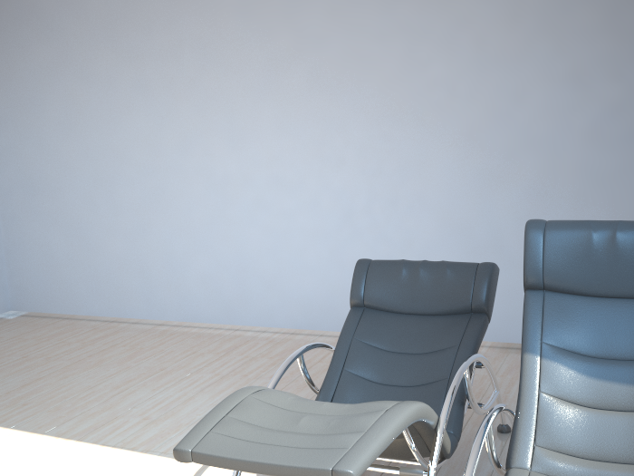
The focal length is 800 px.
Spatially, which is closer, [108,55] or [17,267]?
[108,55]

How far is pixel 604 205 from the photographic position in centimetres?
535

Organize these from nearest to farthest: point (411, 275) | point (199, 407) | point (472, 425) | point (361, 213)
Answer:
point (411, 275) → point (472, 425) → point (199, 407) → point (361, 213)

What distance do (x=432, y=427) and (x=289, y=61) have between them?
3.77 m

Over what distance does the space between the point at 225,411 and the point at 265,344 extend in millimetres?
3365

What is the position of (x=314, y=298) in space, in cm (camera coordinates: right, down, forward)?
(-2, 48, 631)

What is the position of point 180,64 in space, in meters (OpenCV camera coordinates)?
(-1.08, -1.37, 6.45)

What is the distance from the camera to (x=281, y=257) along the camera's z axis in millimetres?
6367

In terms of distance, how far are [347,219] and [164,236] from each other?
1.65m

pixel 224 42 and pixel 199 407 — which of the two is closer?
pixel 199 407

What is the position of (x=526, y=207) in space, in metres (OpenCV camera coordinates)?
(1.46, -0.21, 5.55)

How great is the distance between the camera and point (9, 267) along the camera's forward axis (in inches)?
294

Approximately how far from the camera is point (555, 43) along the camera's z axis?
532cm

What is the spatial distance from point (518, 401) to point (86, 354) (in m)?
4.01

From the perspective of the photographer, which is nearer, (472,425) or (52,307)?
(472,425)

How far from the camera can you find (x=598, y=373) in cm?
298

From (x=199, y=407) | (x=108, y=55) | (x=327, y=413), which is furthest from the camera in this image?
(x=108, y=55)

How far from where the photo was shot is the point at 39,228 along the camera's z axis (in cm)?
727

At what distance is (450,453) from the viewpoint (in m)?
3.26

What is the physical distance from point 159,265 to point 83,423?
2.30 meters

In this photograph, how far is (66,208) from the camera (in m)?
7.11

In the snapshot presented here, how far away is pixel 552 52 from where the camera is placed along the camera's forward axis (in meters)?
5.34

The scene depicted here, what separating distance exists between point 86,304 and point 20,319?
68 centimetres
